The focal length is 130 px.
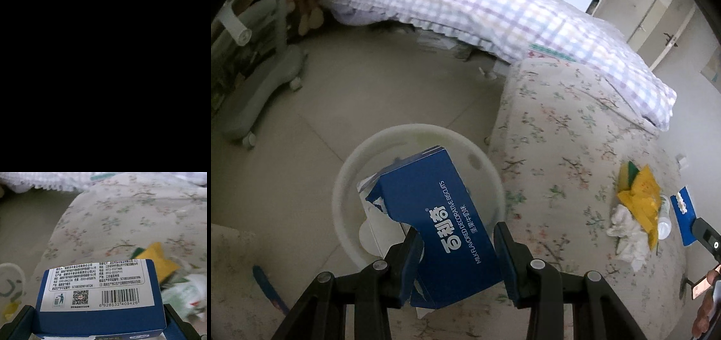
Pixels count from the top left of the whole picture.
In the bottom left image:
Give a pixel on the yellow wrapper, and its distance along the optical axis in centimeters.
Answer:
[161, 259], 18.1 centimeters

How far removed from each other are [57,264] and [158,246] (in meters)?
0.18

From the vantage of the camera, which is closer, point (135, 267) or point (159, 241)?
point (135, 267)

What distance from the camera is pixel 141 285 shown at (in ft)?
0.32

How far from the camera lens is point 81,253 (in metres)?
0.26

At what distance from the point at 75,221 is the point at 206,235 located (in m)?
0.27

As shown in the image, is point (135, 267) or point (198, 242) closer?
point (135, 267)

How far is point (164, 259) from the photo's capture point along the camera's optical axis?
0.591ft

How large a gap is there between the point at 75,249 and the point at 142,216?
147mm

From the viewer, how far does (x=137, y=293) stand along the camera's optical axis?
0.10 metres

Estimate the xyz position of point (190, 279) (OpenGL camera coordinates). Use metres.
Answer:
(0.104, -0.028, -0.151)

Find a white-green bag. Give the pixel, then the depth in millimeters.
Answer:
[189,289], 144 millimeters

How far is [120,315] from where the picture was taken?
88 mm

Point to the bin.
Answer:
[3, 287]

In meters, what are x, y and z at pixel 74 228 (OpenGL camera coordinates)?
(-0.060, 0.057, -0.300)

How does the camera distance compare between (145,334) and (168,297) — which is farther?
(168,297)

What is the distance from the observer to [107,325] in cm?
8.5

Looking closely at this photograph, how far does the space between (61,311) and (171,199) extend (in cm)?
31.3

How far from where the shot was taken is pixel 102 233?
27.6 centimetres

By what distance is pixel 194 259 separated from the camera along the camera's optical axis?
8.29 inches
